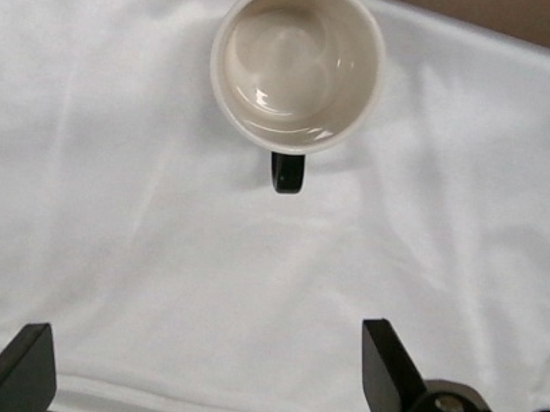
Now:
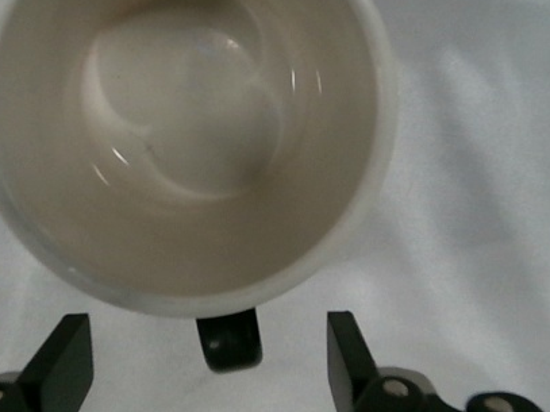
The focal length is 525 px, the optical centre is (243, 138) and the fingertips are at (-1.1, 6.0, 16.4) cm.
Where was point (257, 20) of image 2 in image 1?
[325, 29]
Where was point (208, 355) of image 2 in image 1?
[277, 180]
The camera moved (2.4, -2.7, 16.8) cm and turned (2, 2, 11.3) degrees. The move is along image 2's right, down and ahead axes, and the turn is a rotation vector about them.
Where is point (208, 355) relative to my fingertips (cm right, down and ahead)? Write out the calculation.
Same point in image 1: (277, 180)
Lens distortion: small
Without the rotation = (277, 180) rotated by (-2, -2, -11.3) degrees = (268, 193)
Disparity in y = 193 - 355 = -162 px
Pixels from centre = 193 - 138 = 55 px
Depth = (focal length × move down - pixels from centre × move ahead) / disparity = (525 × (-2.7) - 55 × 16.8) / (-162) = (-1417.5 - 924) / (-162) = -2341.5 / (-162) = 14.5 cm
Right of the camera = (x - centre x) × depth / focal length = (208 - 243) × 14.5 / 525 = -1.0 cm
Down from the camera = (y - centre y) × depth / focal length = (355 - 138) × 14.5 / 525 = 6.0 cm
Offset = (right, down, depth) - fingertips = (-1.0, 6.0, 14.5) - (-1.1, 6.0, 16.4) = (0.1, 0.0, -1.9) cm
Between the fingers? yes
